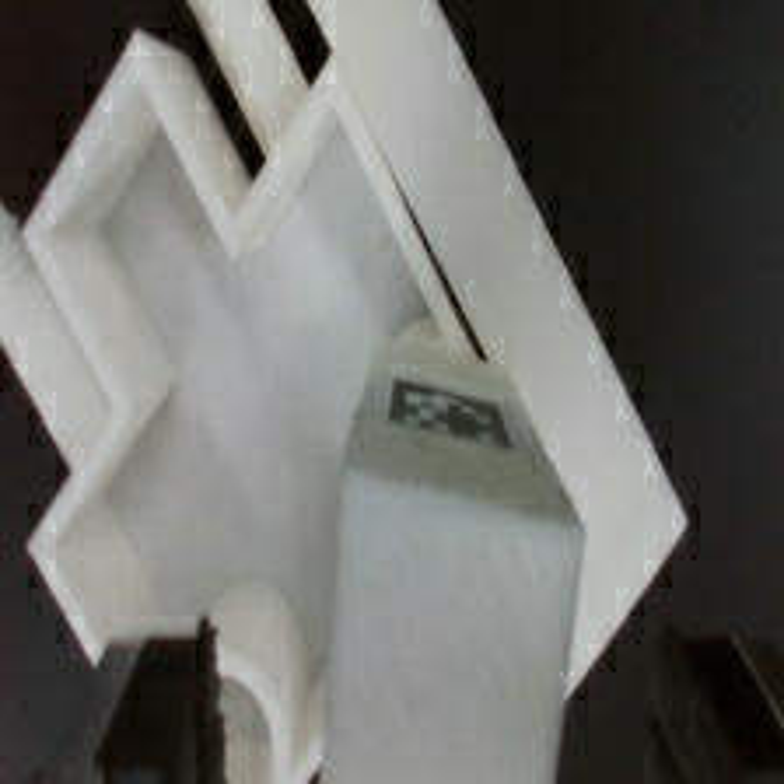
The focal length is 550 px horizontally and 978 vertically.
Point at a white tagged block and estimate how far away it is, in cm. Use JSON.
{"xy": [460, 544], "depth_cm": 6.7}
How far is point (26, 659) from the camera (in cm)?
16.9
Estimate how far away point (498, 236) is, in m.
0.12
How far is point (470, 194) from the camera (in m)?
0.12
